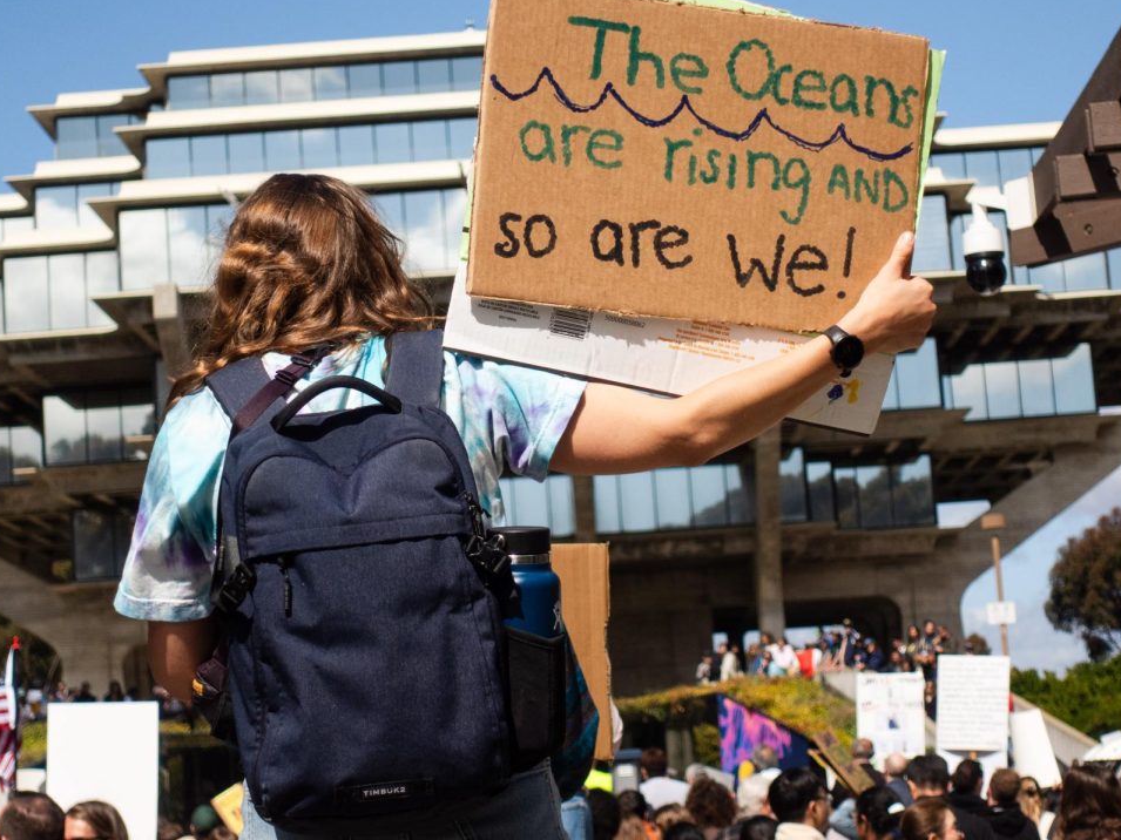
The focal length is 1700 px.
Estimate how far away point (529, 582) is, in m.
2.492
